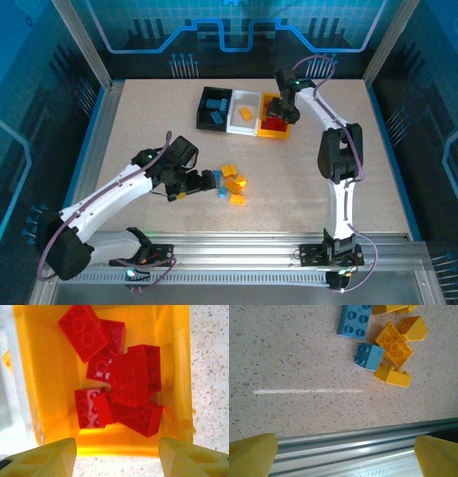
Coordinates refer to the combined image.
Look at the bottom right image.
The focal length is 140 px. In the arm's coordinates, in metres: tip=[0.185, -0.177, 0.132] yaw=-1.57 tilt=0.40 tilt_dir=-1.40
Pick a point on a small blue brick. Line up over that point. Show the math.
Small blue brick: at (369, 357)
Where the gripper would land: (312, 383)
Gap right in the picture ≈ 0.070 m
Gap up in the picture ≈ 0.036 m
Picture right, in the arm's axes = (cos(yaw), sin(yaw)) = (cos(-1.57), sin(-1.57)) = (0.001, -1.000)
Picture up, in the arm's axes = (-sin(yaw), cos(yaw)) = (1.000, 0.001)
Move = gap right × picture right + gap up × picture up = 0.070 × (0.001, -1.000) + 0.036 × (1.000, 0.001) = (0.036, -0.070) m
Target = tip + move = (0.185, -0.177) + (0.036, -0.070) = (0.221, -0.247) m
Distance to move = √(0.036² + (-0.070)²) = 0.079 m
Lined up already (within 0.02 m)? 0.079 ≥ 0.02, so no
